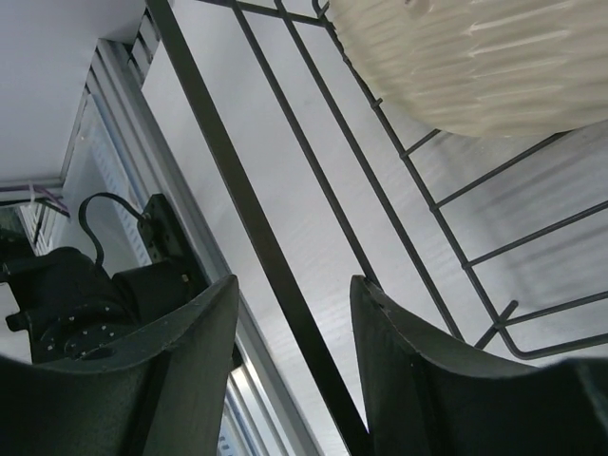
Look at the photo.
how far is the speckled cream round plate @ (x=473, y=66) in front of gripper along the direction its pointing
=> Around 2.3 inches.
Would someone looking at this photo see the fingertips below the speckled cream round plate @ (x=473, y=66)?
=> Yes.
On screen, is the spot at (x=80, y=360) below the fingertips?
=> Yes.
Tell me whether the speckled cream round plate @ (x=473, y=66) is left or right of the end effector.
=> Right.
